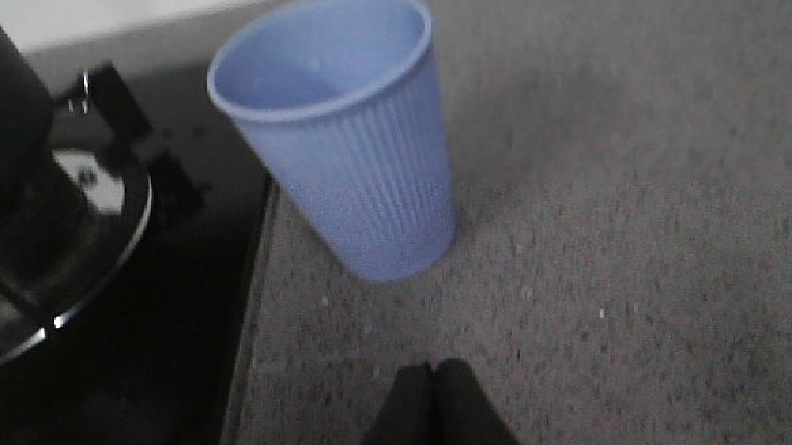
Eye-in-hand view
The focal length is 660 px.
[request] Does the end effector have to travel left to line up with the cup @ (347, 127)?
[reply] yes
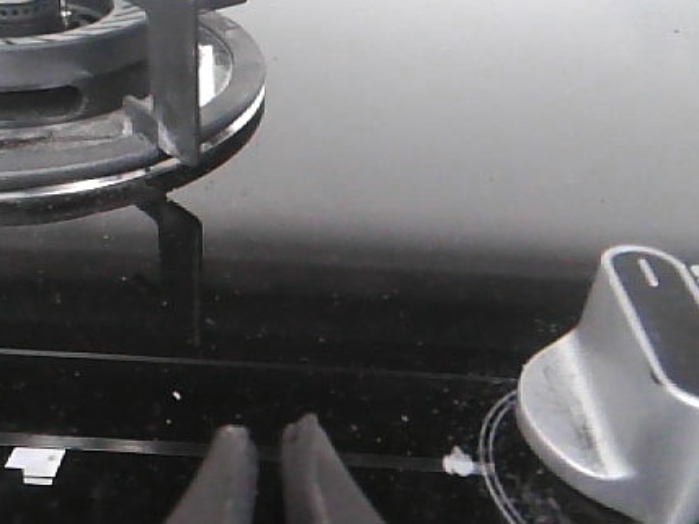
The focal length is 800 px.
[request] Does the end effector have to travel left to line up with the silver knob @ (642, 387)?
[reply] no
